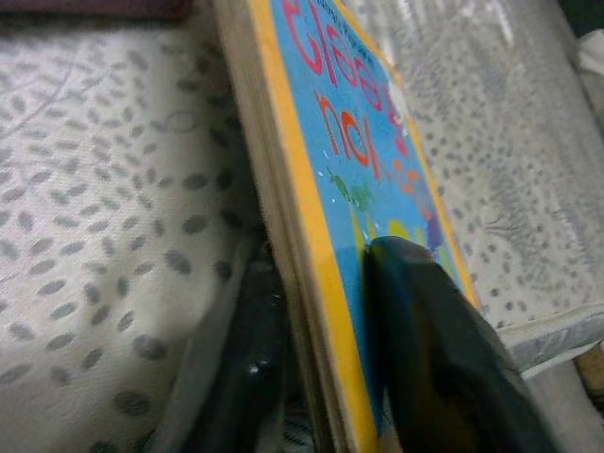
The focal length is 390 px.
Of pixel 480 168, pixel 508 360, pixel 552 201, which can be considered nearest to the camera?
pixel 508 360

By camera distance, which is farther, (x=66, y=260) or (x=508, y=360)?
(x=66, y=260)

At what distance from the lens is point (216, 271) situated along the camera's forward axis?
0.354ft

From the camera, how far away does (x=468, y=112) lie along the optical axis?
0.877 feet

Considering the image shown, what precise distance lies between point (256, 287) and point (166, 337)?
33 mm

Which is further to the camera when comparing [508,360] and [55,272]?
[55,272]

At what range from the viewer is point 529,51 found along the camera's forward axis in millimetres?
469

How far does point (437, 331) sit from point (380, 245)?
33 millimetres

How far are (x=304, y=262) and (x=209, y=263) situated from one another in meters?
0.04

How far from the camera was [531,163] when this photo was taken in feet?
1.03

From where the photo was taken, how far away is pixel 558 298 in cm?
24.7

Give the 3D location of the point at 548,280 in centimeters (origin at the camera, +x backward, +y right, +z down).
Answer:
(-24.7, 16.0, 3.5)

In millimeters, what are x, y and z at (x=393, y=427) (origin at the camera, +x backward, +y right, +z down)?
(-74, 17, 39)

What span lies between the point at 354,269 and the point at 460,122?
20.6cm

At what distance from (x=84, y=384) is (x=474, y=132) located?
261 millimetres

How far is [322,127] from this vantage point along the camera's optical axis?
0.342 ft

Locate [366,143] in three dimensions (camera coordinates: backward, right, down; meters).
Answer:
(-0.133, 0.022, -0.029)

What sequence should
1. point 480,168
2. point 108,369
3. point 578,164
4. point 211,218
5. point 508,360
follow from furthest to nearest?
point 578,164 → point 480,168 → point 211,218 → point 108,369 → point 508,360

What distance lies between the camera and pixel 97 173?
0.10 meters

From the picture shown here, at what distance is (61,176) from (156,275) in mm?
35

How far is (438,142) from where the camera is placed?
22.4 centimetres

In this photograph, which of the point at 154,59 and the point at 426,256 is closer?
the point at 426,256

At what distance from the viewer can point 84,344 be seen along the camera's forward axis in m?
0.09
